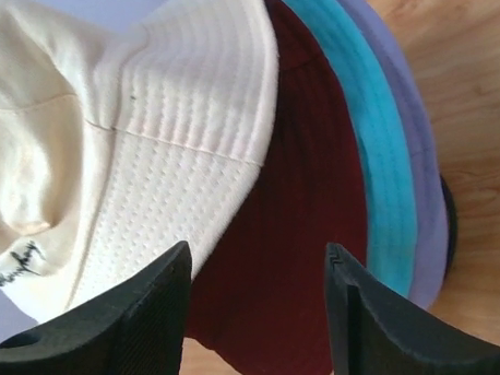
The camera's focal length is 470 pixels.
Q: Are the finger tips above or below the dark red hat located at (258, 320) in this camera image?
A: Above
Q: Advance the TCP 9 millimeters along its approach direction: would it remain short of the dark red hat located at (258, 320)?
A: Yep
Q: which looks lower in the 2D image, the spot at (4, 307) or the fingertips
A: The spot at (4, 307)
